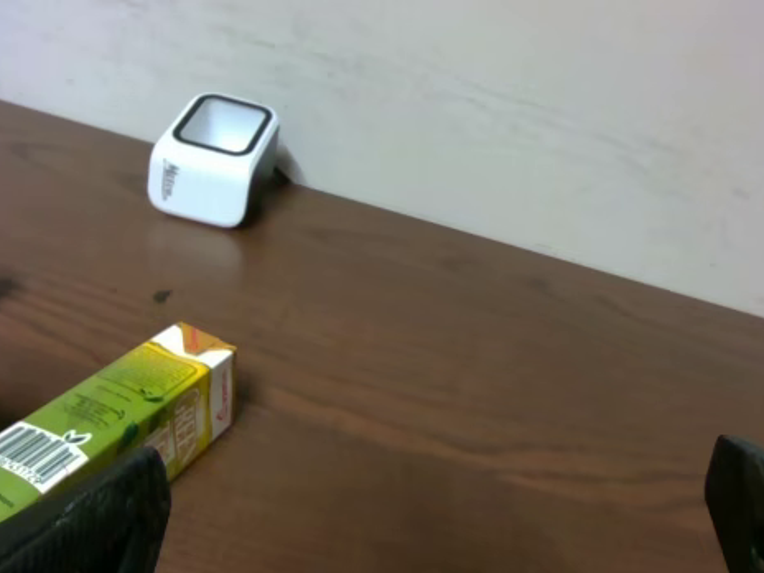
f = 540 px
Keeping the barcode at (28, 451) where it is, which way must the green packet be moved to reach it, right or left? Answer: left
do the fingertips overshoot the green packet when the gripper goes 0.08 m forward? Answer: No
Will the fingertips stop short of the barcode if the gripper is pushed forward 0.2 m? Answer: No
